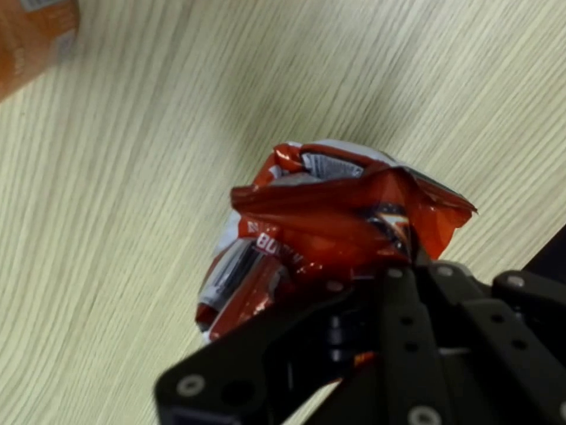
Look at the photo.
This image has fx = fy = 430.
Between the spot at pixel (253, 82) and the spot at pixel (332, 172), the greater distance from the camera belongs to the spot at pixel (253, 82).
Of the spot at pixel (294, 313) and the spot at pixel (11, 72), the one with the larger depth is the spot at pixel (11, 72).
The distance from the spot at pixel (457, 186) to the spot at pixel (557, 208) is 0.072 m.
